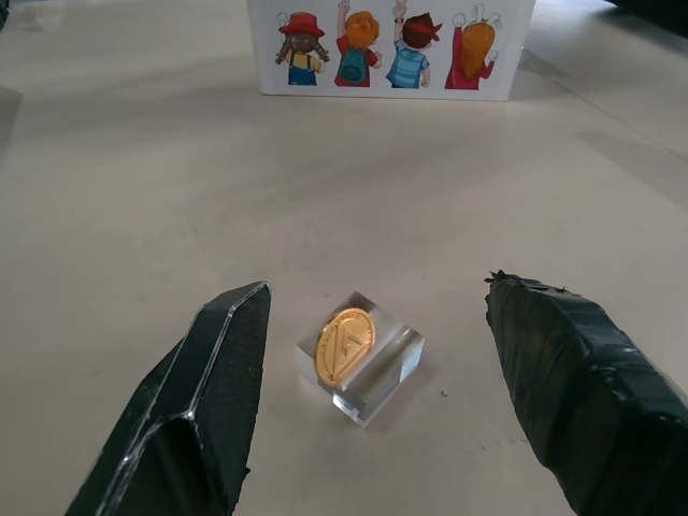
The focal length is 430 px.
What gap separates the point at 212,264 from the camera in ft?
0.549

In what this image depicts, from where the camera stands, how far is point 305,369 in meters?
0.128

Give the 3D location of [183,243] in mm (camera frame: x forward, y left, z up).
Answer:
(176, 64, 7)

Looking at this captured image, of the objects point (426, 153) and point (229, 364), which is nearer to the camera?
point (229, 364)

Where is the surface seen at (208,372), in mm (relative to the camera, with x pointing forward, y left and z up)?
(65, 20, -17)

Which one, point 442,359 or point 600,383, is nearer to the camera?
point 600,383

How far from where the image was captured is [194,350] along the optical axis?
0.225 feet

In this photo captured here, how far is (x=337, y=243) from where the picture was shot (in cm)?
17.5

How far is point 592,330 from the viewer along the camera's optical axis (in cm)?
6.8

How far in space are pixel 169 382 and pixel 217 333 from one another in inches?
0.44

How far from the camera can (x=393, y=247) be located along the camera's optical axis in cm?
17.2

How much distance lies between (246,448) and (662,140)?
10.77 inches

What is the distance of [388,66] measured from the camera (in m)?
0.247

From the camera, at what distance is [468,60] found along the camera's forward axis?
0.242 meters

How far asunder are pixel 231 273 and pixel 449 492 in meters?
0.105

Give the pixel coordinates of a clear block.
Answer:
(380,376)

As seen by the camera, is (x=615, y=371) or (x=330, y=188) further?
(x=330, y=188)

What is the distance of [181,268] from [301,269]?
4.7cm
